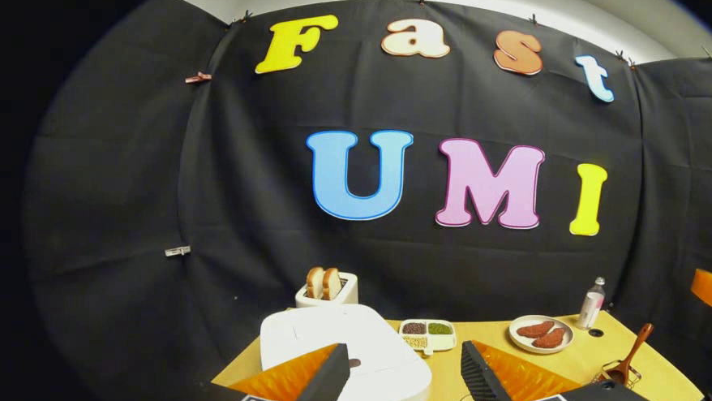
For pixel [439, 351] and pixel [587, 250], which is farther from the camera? pixel [587, 250]
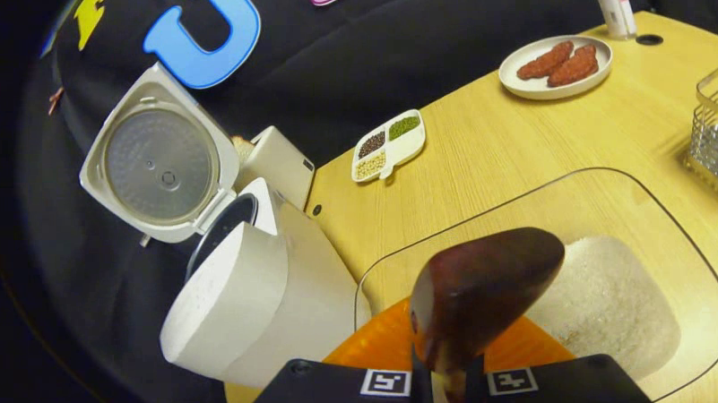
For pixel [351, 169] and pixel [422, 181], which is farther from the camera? pixel [351, 169]
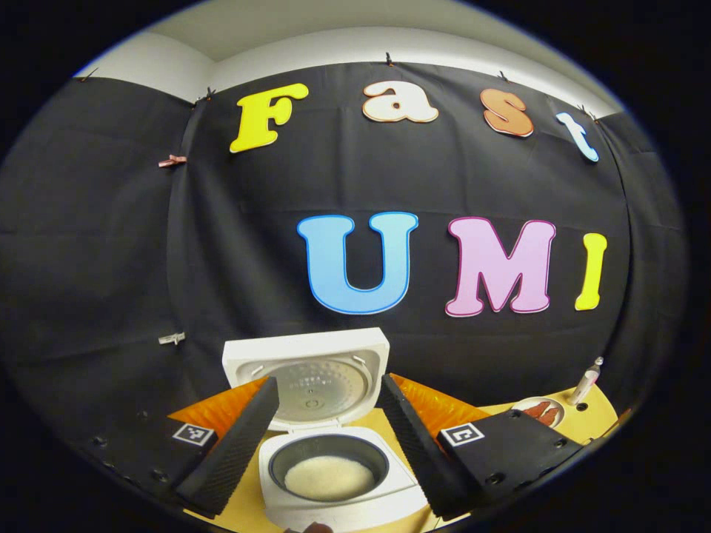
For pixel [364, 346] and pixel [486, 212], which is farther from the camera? pixel [486, 212]
